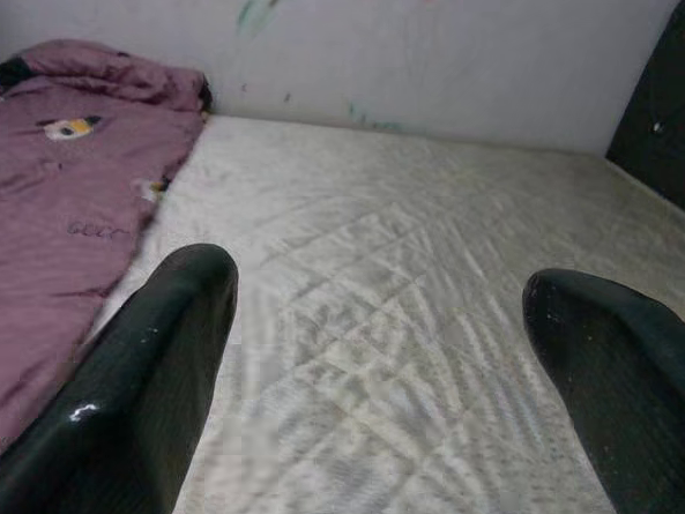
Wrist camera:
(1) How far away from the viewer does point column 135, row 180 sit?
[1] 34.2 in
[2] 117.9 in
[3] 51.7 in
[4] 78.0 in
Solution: [1]
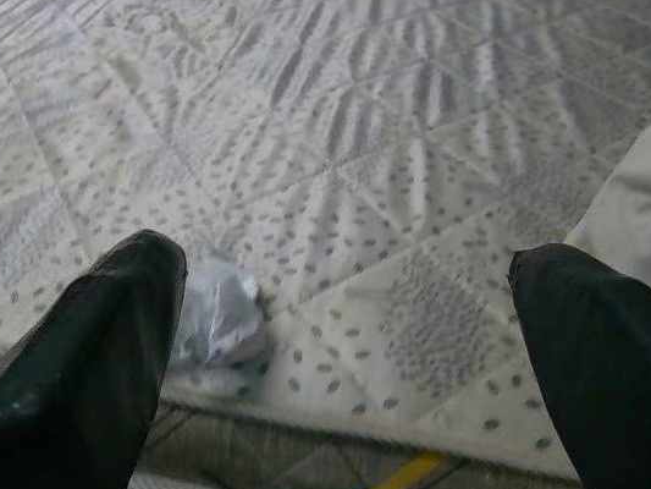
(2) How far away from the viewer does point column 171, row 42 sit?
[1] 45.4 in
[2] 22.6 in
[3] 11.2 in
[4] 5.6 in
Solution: [2]
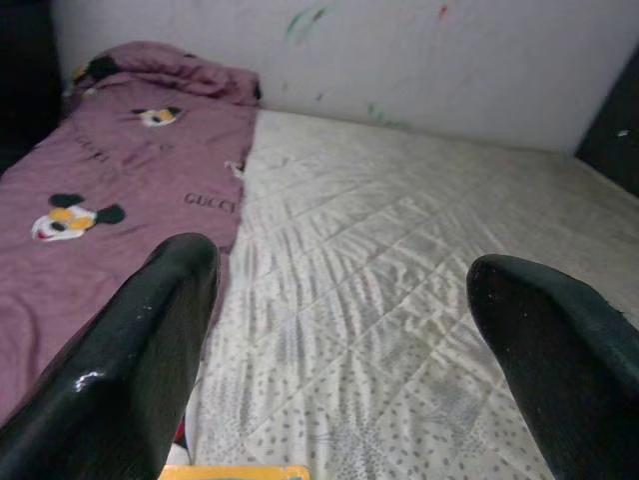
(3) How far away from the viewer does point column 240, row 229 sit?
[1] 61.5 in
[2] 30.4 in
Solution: [2]
